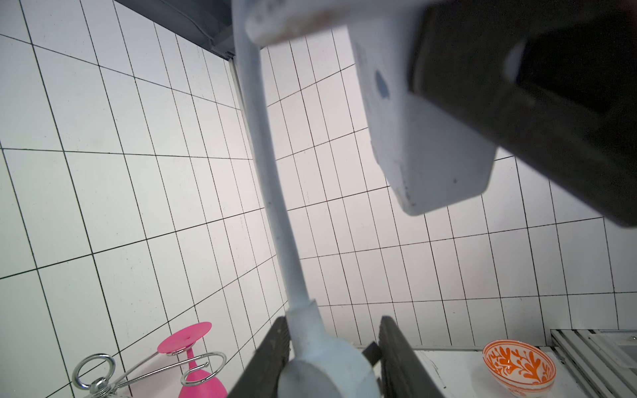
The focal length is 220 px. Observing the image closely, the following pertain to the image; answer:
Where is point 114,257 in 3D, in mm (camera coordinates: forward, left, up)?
(380, 366, -92)

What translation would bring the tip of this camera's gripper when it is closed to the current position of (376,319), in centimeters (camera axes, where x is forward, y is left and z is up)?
(59.6, -14.5, -29.6)

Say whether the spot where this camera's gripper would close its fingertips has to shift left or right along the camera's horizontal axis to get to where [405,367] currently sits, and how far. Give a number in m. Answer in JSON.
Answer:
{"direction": "right", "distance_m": 0.023}

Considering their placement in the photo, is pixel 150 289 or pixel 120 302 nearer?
pixel 120 302

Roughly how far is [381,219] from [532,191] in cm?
34.9

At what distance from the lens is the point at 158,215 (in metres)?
0.46

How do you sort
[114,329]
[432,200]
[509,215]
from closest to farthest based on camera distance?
[432,200], [114,329], [509,215]

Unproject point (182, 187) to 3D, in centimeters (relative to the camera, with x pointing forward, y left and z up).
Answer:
(51.3, 33.7, 2.7)

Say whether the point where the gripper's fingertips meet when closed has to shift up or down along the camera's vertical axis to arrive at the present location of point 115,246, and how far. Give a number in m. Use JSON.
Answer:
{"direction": "down", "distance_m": 0.025}

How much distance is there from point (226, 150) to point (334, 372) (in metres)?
0.68

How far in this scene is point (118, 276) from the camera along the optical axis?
380 mm

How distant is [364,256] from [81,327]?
0.59m

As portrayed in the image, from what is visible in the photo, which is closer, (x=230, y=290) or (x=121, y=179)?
(x=121, y=179)

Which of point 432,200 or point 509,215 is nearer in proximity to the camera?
point 432,200

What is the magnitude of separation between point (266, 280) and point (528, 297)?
2.297ft

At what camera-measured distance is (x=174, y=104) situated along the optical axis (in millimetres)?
532

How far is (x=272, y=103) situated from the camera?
0.71m

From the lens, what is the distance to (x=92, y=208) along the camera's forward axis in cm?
36.7

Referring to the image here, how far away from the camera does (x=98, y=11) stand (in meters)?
0.43

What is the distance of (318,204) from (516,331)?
1.988 feet

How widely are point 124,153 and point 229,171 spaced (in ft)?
0.80

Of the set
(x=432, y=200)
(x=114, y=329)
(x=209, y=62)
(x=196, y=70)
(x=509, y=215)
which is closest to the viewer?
(x=432, y=200)

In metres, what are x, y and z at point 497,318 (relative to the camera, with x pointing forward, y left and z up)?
(0.580, -0.434, -0.288)

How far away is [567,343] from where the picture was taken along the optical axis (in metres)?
0.50

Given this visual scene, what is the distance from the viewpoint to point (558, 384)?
427 mm

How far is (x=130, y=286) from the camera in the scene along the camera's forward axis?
392mm

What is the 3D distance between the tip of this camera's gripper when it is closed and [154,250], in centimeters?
48.6
